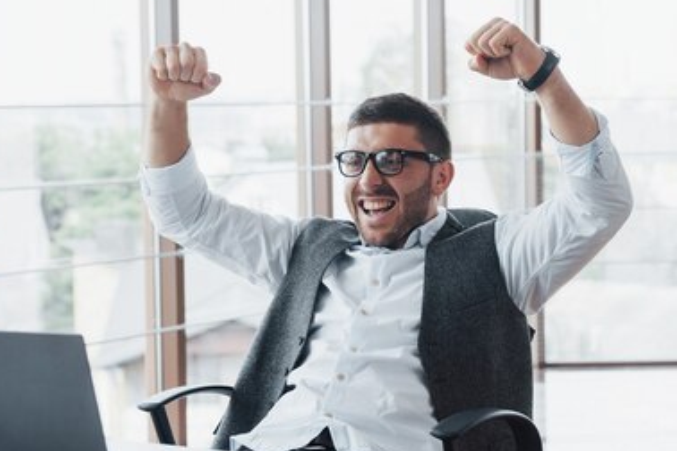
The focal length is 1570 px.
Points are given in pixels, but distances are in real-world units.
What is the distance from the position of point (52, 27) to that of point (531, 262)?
8.52 ft

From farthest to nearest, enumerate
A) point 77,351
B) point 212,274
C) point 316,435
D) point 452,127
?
point 452,127
point 212,274
point 316,435
point 77,351

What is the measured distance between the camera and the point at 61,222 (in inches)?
197

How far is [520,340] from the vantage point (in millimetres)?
2787

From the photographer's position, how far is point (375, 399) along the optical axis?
8.76 feet

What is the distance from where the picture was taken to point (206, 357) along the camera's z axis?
5503 mm

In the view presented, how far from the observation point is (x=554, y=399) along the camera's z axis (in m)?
6.31

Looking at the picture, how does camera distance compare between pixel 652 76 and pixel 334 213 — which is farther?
pixel 652 76

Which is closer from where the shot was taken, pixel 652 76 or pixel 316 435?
pixel 316 435

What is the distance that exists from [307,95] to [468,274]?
323 cm

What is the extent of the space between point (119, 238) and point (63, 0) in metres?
0.81

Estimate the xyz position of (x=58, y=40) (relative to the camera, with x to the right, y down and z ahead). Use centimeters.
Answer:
(-89, -59, 496)

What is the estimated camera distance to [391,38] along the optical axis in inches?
255

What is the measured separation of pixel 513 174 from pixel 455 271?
4.42m

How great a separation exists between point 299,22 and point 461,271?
3.24 m

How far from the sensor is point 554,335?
7.08m

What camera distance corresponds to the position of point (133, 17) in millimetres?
5178

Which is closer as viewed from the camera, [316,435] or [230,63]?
[316,435]

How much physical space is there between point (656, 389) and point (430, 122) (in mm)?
3928

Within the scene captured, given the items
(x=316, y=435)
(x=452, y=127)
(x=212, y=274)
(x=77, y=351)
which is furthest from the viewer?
(x=452, y=127)

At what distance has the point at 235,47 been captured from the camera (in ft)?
18.6

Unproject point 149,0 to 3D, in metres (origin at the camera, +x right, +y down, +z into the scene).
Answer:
(-0.62, -0.74, 5.12)

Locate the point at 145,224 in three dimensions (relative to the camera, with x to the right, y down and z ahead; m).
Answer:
(-0.64, 0.00, 5.18)
